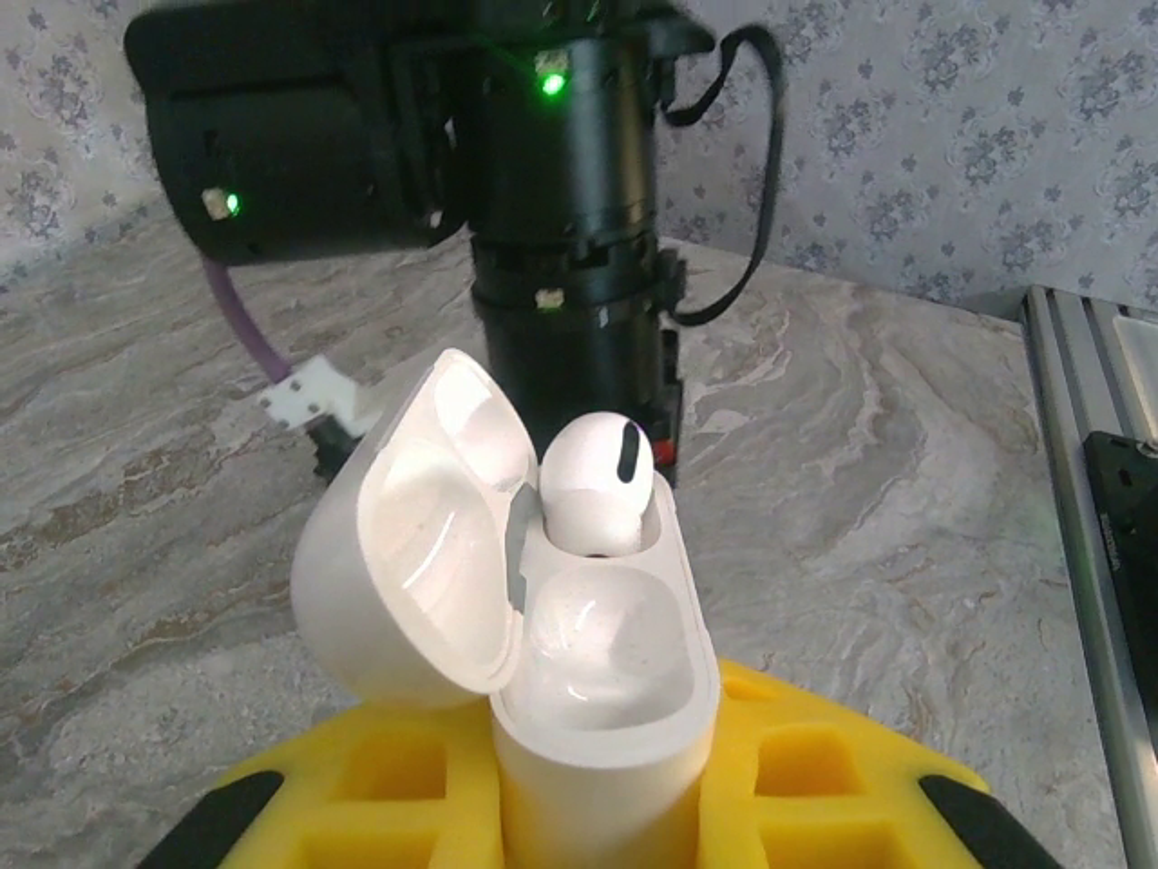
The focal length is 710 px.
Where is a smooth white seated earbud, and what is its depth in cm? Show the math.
Pixel: (597, 469)
Opposite edges: (540, 485), (652, 485)
Size in the image = 652 - 540 = 112 px
Real size ~ 1.3 cm
Depth = focal length * real size / size in the image = 710 * 1.3 / 112 = 8.2 cm
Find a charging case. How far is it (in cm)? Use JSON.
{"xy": [436, 596], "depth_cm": 6.1}
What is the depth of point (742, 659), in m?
0.329
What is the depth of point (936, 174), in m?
0.557
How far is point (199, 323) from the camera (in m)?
0.488
